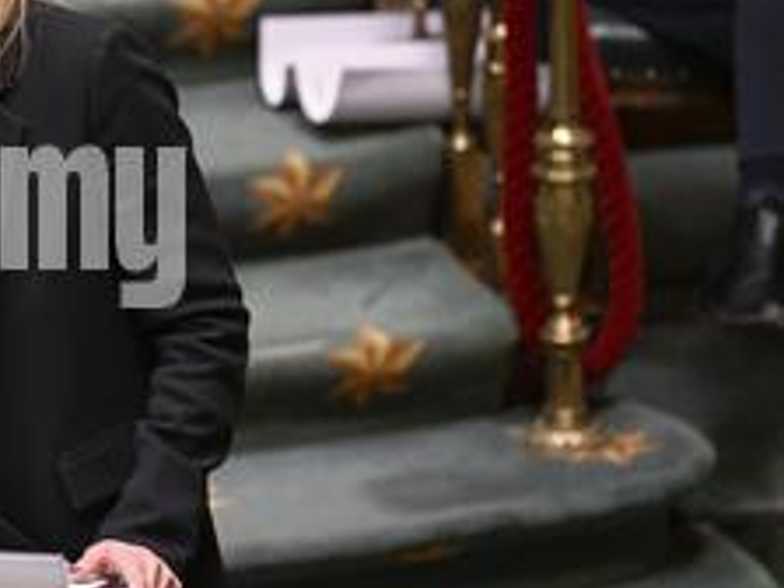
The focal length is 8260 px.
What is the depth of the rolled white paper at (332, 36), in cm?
1270.3
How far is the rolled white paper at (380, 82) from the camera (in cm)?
1250.0
